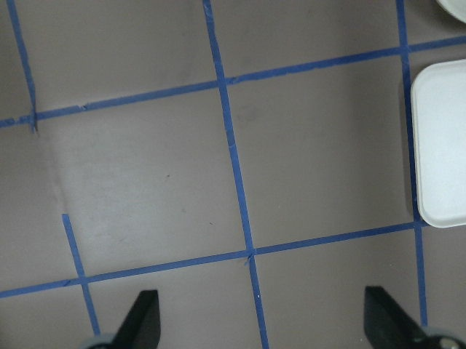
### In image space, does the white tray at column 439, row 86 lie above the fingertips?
Yes.

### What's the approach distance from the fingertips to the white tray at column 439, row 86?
The white tray at column 439, row 86: 29.4 cm.

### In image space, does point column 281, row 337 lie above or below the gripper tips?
Point column 281, row 337 appears below the gripper tips in the frame.

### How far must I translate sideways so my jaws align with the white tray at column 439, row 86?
Just about 25.6 cm right.

